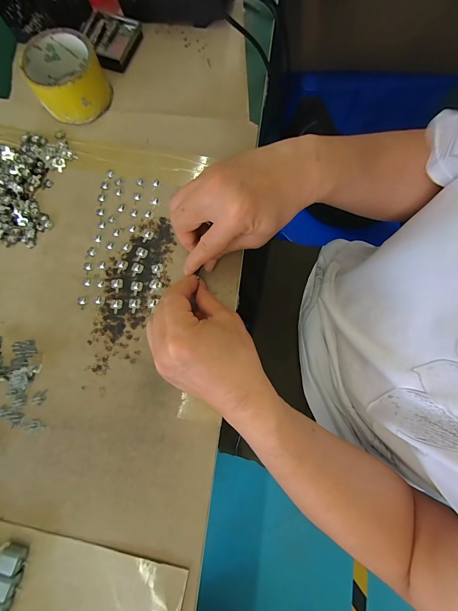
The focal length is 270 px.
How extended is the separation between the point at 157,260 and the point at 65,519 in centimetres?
27.2

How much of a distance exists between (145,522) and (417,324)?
324 millimetres

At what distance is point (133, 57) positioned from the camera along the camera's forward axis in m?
0.363

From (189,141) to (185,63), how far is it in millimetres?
127

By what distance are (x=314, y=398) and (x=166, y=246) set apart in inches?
10.99

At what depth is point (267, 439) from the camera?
23.1cm

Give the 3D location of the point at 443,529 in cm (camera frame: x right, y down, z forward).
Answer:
(20.3, 21.2, 25.6)

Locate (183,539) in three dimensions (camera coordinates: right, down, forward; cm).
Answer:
(-4.3, 22.2, 25.6)

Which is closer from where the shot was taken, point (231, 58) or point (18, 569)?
point (18, 569)

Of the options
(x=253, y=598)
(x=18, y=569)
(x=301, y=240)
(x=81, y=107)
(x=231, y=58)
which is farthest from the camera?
(x=253, y=598)

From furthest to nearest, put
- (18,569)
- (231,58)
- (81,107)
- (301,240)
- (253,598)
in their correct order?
(253,598) → (301,240) → (231,58) → (81,107) → (18,569)

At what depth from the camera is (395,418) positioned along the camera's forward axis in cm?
27.1

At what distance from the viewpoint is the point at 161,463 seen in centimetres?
26.8

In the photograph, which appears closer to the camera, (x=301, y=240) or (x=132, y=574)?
(x=132, y=574)

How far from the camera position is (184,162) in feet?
1.083

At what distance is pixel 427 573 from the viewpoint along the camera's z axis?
0.794ft

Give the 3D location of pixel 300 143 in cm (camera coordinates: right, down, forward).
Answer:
(6.6, -14.9, 24.9)

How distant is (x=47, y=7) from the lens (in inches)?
12.50

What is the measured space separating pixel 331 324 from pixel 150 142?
1.073 feet

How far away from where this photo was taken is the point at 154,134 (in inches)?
13.25

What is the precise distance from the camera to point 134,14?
0.368 metres

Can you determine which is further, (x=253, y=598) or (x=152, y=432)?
(x=253, y=598)

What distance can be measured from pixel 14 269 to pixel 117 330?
143 mm
